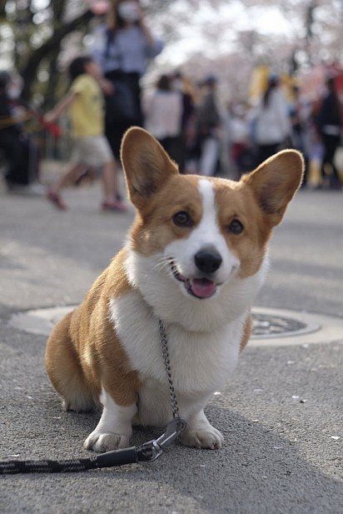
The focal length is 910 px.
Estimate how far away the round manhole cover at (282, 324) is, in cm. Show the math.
Edge pixels: (252, 326), (306, 327)
Actual size ~ 33.3 cm
Size in the image = sqrt((306 - 252)**2 + (327 - 326)**2) = 54 px
Distance = focal length * actual size / size in the image = 910 * 33.3 / 54 = 561.2 cm
